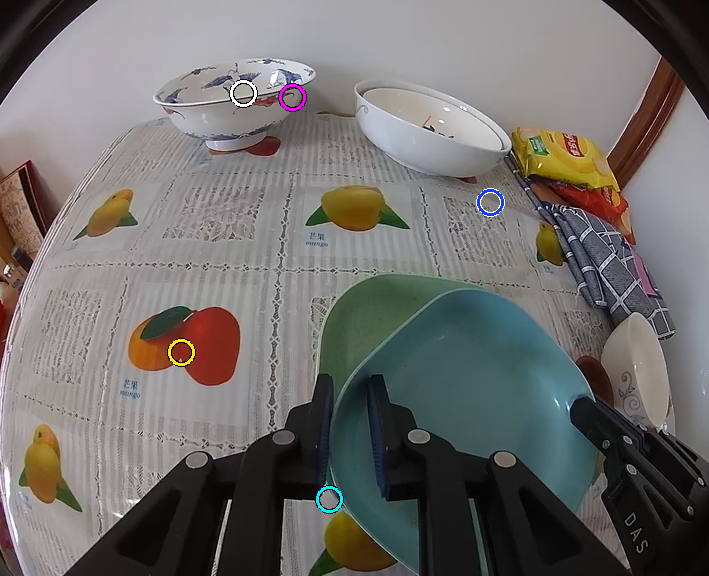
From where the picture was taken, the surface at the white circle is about 29.2 centimeters away.
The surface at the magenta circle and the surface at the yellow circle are 24.9 centimeters apart.
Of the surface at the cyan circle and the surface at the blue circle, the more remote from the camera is the surface at the blue circle.
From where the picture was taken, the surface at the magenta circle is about 23.1 centimeters away.
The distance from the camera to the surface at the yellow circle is 15.1 centimeters.
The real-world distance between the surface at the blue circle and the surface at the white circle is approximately 34.4 centimeters.
